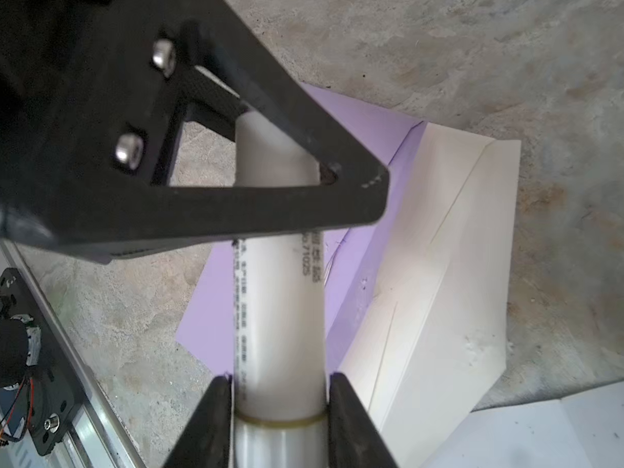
Along the horizontal axis, does the gripper sit right of the lilac paper envelope at (386, 130)?
1) No 2) Yes
-> 1
To place the white plastic glue-stick tube at (280, 375) at the lilac paper envelope at (386, 130), which direction across the image would it travel, left or right?
1) right 2) left
-> 1
As seen in this image, should the gripper go down or up to line up with the lilac paper envelope at (386, 130)?
1) up 2) down
-> 1
Does sliding the lilac paper envelope at (386, 130) across to the white plastic glue-stick tube at (280, 375) bring it closer to the camera or take it farther from the camera?
1) farther 2) closer
-> 2
